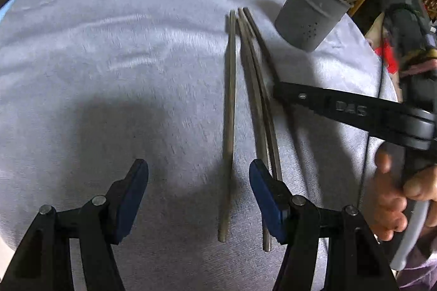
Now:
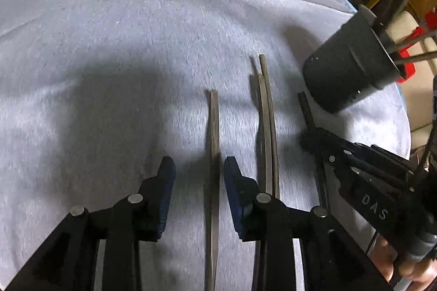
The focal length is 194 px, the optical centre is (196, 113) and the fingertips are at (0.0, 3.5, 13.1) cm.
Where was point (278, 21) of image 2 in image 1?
out of view
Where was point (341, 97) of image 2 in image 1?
[305, 32]
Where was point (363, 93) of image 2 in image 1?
[321, 24]
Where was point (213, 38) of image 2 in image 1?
[204, 4]
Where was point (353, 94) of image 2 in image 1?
[313, 26]
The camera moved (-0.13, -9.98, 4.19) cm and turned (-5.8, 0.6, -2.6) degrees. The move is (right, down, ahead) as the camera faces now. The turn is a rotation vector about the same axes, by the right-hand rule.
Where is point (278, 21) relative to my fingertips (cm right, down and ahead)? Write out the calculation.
Same point in image 1: out of view, so can't triangulate
Estimated depth ~ 21.4 cm
Right of the camera ~ 10.4 cm
Down from the camera ~ -11.7 cm
Offset = (right, down, depth) - fingertips = (10.4, -11.7, 21.4) - (0.0, 3.5, 13.1) = (10.4, -15.2, 8.3) cm
If I closed now, would that point be between the fingertips? no
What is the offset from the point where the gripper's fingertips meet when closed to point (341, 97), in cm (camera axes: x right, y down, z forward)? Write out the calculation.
Same point in image 1: (305, 32)
Lens distortion: too large to triangulate
Estimated depth ~ 15.5 cm
Right of the camera ~ 14.5 cm
Down from the camera ~ -1.6 cm
Offset = (right, down, depth) - fingertips = (14.5, -1.6, 15.5) - (0.0, 3.5, 13.1) = (14.5, -5.1, 2.4) cm
If I closed now, would that point be between the fingertips? no
